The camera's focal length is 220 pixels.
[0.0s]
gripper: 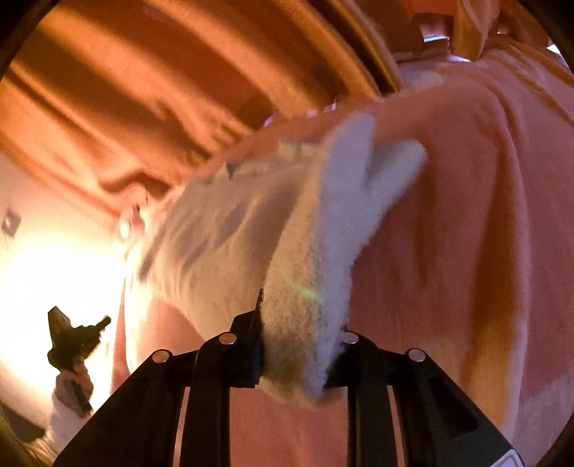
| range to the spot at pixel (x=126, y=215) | 608 mm |
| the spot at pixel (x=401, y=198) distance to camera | 181 mm |
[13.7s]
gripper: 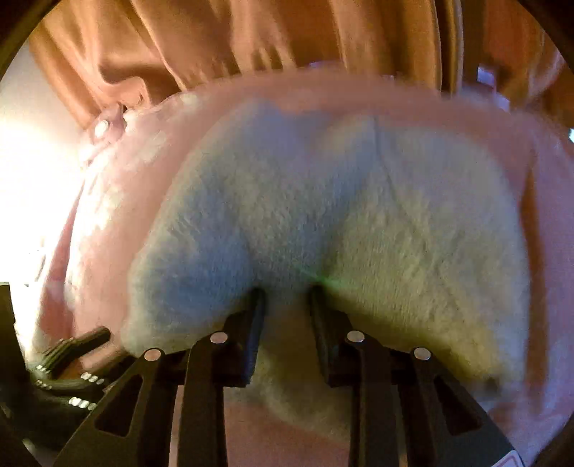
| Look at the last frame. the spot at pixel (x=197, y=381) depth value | 54 mm |
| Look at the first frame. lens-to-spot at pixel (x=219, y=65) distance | 275 mm |
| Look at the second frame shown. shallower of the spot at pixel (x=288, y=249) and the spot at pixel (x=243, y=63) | the spot at pixel (x=288, y=249) |
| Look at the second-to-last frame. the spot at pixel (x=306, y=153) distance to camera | 288 mm |
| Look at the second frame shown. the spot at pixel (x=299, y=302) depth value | 122 mm |
